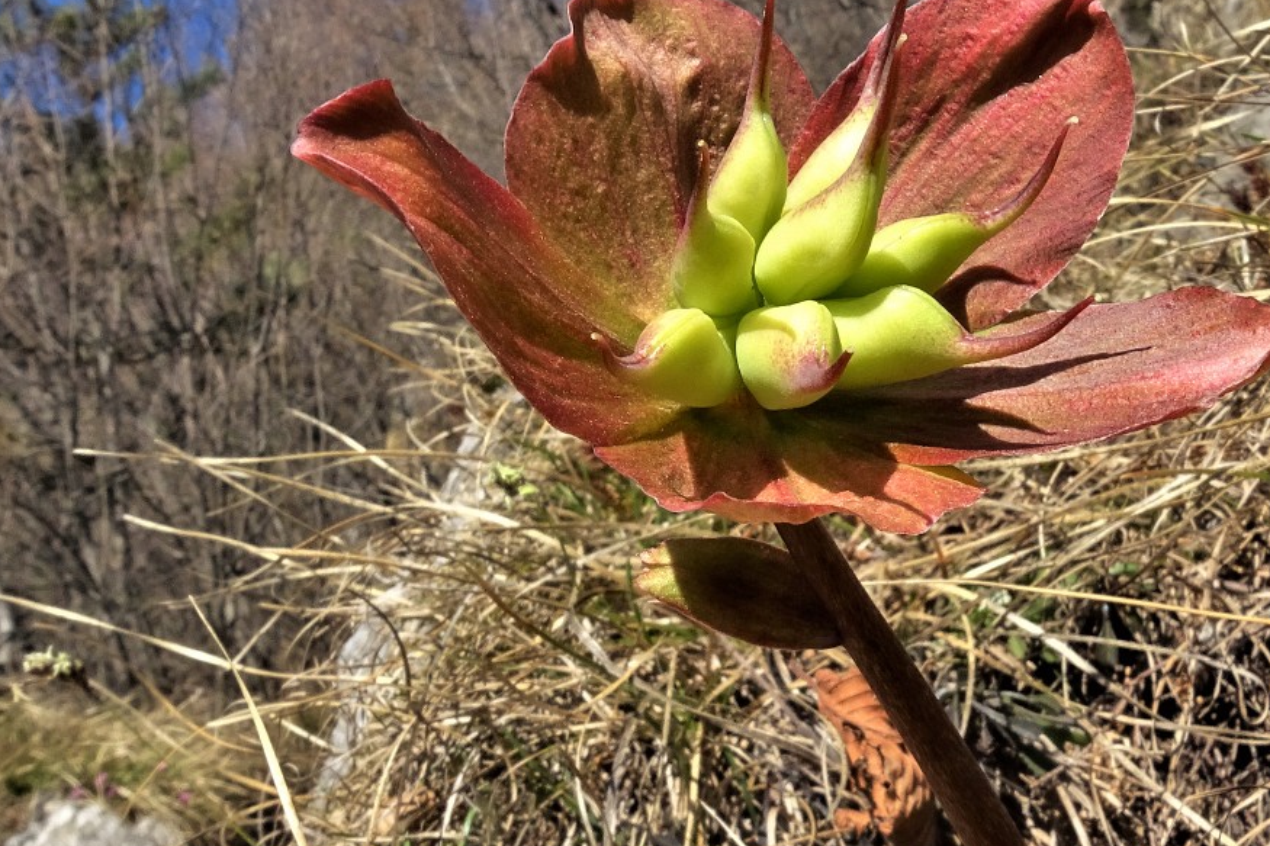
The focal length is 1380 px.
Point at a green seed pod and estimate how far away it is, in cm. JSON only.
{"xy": [833, 215], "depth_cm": 9.4}
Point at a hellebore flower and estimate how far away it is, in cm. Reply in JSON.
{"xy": [804, 247], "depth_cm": 9.5}
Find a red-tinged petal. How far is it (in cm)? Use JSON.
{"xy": [1082, 378], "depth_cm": 9.5}
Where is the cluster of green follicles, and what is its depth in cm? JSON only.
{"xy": [809, 266], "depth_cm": 9.6}
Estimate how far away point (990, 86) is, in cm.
10.6
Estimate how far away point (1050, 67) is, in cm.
10.4
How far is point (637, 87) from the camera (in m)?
0.105
